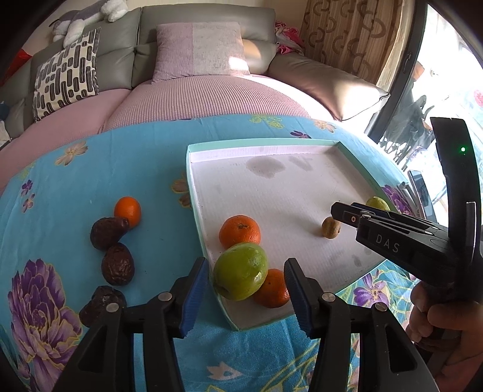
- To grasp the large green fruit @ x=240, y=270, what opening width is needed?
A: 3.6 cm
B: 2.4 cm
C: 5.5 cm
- A
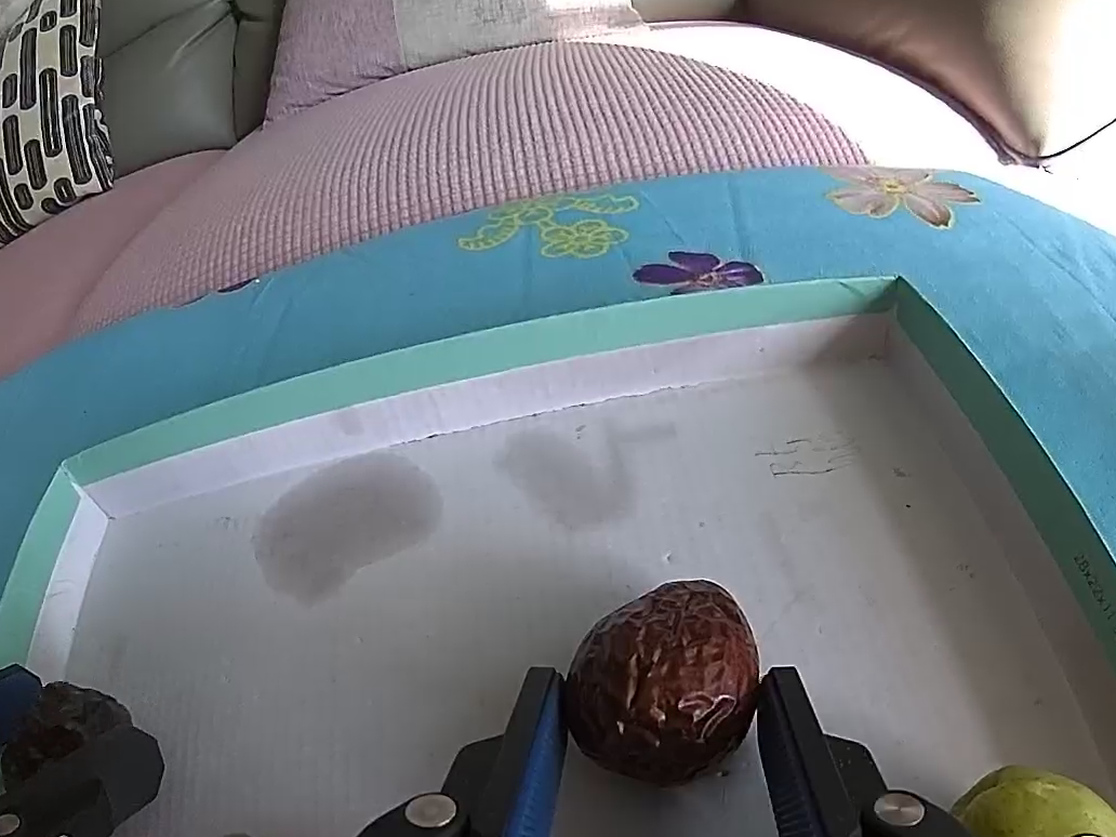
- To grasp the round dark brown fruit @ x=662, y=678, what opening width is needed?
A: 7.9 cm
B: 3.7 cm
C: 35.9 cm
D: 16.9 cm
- B
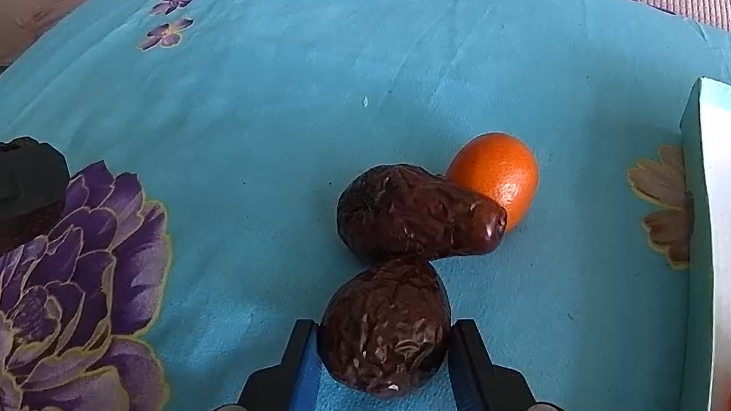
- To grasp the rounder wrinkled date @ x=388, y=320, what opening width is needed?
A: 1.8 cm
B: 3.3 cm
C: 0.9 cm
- B
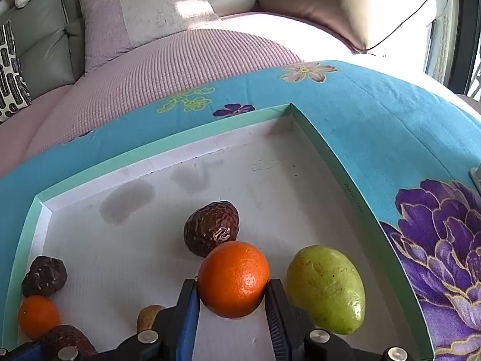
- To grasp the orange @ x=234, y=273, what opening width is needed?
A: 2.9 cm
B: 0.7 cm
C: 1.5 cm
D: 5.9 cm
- A
